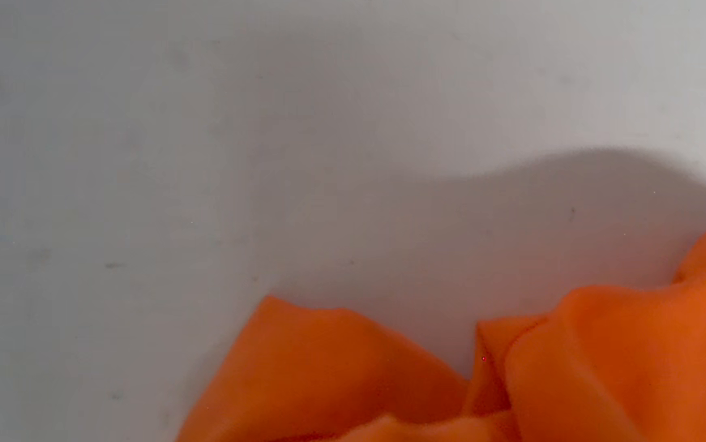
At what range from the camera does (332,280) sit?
95 mm

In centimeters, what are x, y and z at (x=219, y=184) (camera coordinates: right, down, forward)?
(-2.0, -0.5, 9.4)

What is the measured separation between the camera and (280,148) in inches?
3.68

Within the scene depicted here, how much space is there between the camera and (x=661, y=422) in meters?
0.074

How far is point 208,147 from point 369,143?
2.5 cm

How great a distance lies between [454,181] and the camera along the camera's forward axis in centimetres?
9.2

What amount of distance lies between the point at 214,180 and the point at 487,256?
46 millimetres

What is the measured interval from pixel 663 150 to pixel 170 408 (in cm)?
9.4

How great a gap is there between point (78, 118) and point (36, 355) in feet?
0.114

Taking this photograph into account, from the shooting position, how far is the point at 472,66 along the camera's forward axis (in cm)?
9.0

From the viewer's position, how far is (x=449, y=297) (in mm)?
93

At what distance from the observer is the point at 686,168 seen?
88 millimetres

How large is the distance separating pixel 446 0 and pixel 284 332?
0.056m

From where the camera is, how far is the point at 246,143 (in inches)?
3.69

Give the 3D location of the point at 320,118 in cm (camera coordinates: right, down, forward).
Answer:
(-0.4, -1.5, 9.3)

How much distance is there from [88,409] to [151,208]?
32 mm

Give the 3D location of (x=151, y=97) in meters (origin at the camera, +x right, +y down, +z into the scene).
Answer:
(-0.029, -0.018, 0.094)

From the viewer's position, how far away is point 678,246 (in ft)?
0.294
